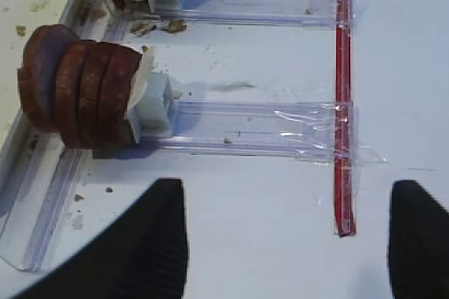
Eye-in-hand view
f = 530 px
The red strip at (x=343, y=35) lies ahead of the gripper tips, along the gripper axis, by 271 millimeters.
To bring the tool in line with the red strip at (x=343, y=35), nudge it right.
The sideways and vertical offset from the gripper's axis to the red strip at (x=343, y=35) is 41 millimeters to the right and 44 millimeters down.
